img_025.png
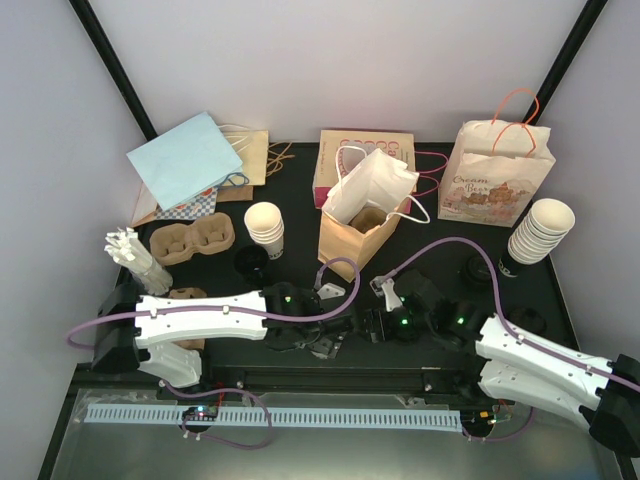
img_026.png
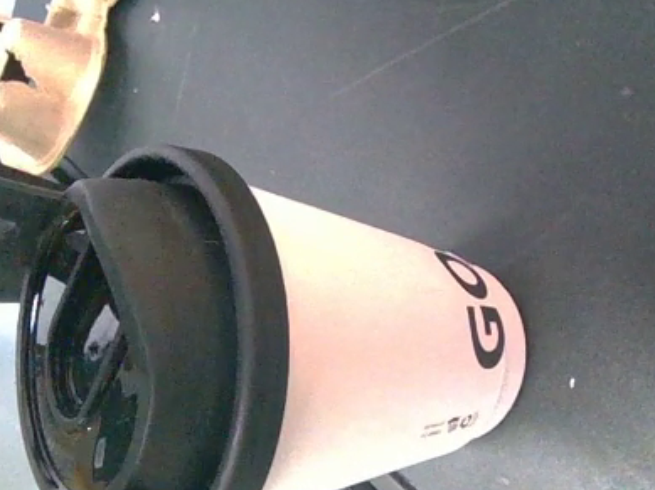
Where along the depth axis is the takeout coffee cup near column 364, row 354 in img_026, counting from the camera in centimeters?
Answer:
13.3
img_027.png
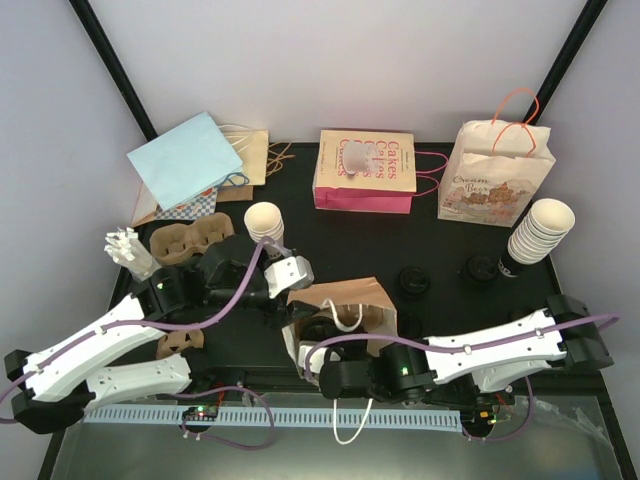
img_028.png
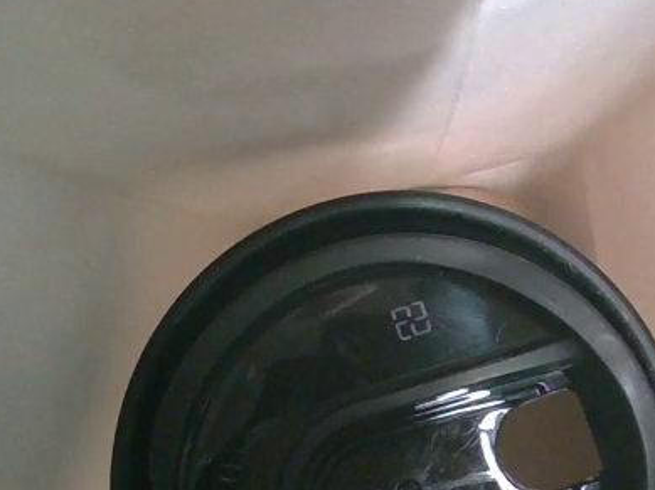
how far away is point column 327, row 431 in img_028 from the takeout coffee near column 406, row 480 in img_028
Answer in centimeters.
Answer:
1.3
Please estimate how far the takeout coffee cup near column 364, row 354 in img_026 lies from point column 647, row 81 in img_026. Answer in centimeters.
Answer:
11.5
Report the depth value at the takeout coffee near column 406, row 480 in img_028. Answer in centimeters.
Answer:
9.1
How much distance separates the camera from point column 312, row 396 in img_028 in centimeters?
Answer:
9.5
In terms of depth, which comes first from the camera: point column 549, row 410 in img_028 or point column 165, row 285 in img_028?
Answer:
point column 549, row 410 in img_028
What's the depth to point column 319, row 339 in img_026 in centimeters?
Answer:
12.5
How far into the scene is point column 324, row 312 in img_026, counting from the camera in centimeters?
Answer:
12.7
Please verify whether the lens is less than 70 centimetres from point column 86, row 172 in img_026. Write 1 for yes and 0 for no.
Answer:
1
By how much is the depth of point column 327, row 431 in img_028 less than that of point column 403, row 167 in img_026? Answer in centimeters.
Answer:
15.3
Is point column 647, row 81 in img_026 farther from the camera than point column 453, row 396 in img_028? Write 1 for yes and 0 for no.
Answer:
1
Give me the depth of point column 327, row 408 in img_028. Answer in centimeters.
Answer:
9.3
